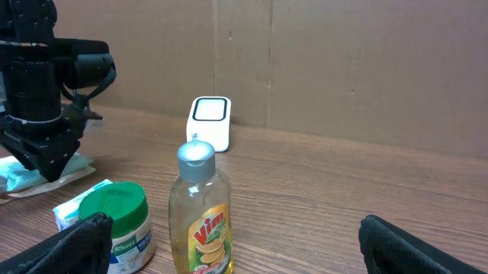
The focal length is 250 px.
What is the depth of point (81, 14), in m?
0.725
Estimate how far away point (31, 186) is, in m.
0.387
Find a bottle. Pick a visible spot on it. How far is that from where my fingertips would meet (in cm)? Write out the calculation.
Where the fingertips would meet: pixel (241, 226), depth ≈ 9.5 cm
Bottle: pixel (200, 228), depth ≈ 21.2 cm
Forward = object depth - fingertip depth = 21.2 - 9.5 = 11.7 cm
Right of the fingertips ≈ -3.5 cm
Down from the fingertips ≈ 4.5 cm
Total distance = √(forward² + right² + down²) = √(11.7² + (-3.5)² + 4.5²) = 13.0 cm
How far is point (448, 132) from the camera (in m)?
0.517
